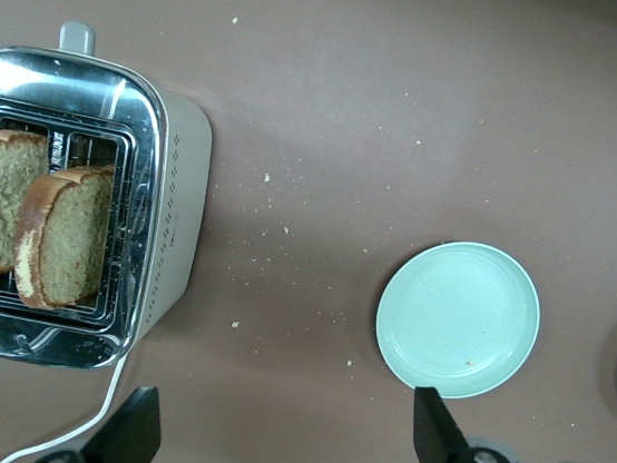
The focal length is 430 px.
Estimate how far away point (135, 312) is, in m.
0.349
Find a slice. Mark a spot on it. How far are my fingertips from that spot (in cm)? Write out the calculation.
Where the fingertips would meet: at (288, 395), depth ≈ 16.4 cm
Slice: at (60, 238), depth ≈ 30.4 cm
Ahead = object depth - fingertip depth = 30.4 - 16.4 = 14.0 cm
Right of the fingertips ≈ -17.1 cm
Down from the fingertips ≈ -5.8 cm
Distance = sqrt(ahead^2 + right^2 + down^2) = sqrt(14.0^2 + (-17.1)^2 + (-5.8)^2) = 22.8 cm
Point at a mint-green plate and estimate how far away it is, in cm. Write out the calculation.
Pixel: (459, 311)
Opposite edges: (383, 294), (533, 343)
Span in the image = sqrt((533 - 383)^2 + (343 - 294)^2) = 158 px
True span ≈ 19.8 cm
Distance = focal length * true span / span in the image = 430 * 19.8 / 158 = 53.9 cm
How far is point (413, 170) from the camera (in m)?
0.509
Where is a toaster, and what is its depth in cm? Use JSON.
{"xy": [100, 114], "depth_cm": 31.5}
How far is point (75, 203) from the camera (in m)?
0.313
